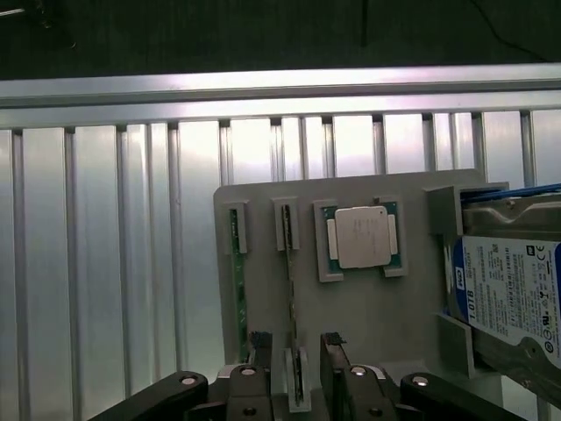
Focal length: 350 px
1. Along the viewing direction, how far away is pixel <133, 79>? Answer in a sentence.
The z-distance from the camera to pixel <133, 79> is 0.266 meters.
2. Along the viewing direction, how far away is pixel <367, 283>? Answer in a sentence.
The z-distance from the camera to pixel <367, 283> is 0.257 meters.
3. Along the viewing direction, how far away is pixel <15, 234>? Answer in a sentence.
The z-distance from the camera to pixel <15, 234> is 0.261 meters.
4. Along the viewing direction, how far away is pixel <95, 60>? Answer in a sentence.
The z-distance from the camera to pixel <95, 60> is 1.099 meters.
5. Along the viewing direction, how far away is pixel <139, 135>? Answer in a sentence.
The z-distance from the camera to pixel <139, 135> is 0.266 meters.
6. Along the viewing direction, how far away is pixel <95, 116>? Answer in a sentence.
The z-distance from the camera to pixel <95, 116> is 0.264 meters.
